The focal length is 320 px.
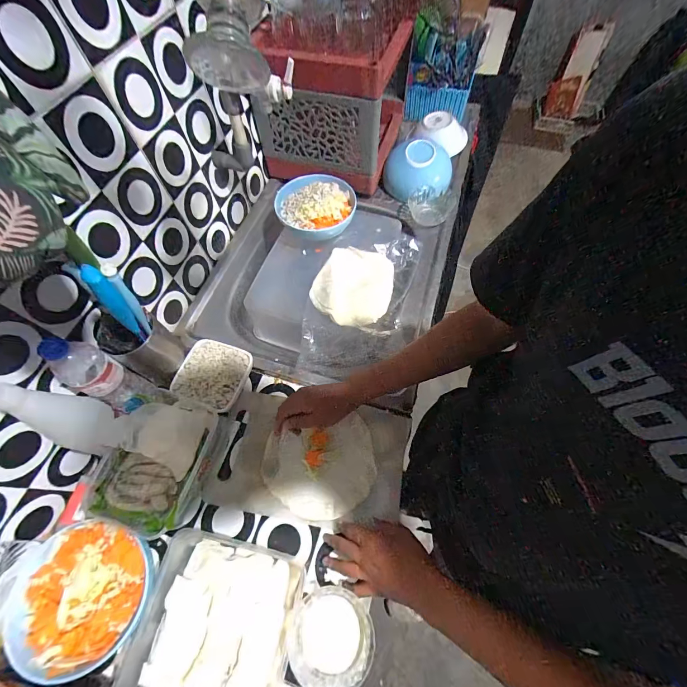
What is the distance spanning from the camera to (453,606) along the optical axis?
1.198ft

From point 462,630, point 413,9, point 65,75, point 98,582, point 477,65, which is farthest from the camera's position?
point 477,65

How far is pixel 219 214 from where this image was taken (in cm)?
73.7

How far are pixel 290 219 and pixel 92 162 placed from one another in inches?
13.83

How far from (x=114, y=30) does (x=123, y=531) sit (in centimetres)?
67.9

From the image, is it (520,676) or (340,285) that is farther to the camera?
(340,285)

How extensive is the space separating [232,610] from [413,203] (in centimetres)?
88.2

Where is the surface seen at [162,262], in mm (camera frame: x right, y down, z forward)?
(-343, -153, 613)

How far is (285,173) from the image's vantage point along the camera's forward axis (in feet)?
2.90

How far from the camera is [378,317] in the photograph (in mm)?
647

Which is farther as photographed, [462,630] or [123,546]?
[123,546]

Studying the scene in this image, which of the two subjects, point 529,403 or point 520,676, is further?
point 529,403

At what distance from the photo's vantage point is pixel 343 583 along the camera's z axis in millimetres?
460

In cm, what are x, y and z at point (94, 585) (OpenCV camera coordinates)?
(-34.7, 33.7, 45.0)

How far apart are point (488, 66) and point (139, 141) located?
102.8cm

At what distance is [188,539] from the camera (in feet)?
1.67

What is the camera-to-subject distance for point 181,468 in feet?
1.59

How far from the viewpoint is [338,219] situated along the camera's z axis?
0.71 metres

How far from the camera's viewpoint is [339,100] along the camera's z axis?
0.68m

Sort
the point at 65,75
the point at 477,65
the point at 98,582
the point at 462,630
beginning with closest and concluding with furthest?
1. the point at 462,630
2. the point at 65,75
3. the point at 98,582
4. the point at 477,65

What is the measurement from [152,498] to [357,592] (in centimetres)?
32.0

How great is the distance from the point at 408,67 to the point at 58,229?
100.2 cm

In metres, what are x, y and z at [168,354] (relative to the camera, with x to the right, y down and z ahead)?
(-0.313, 0.019, 0.579)
